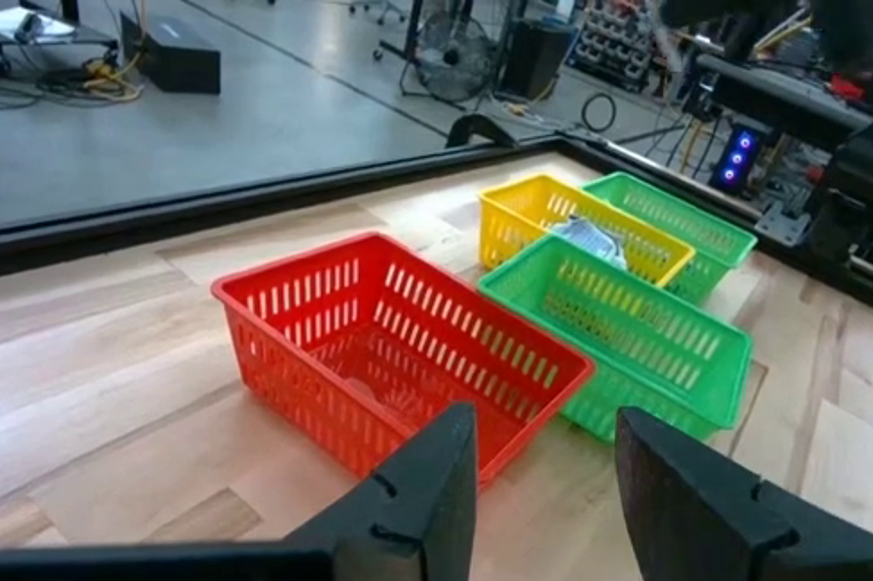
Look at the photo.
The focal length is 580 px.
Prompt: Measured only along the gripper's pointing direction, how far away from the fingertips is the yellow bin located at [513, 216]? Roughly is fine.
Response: About 14 inches

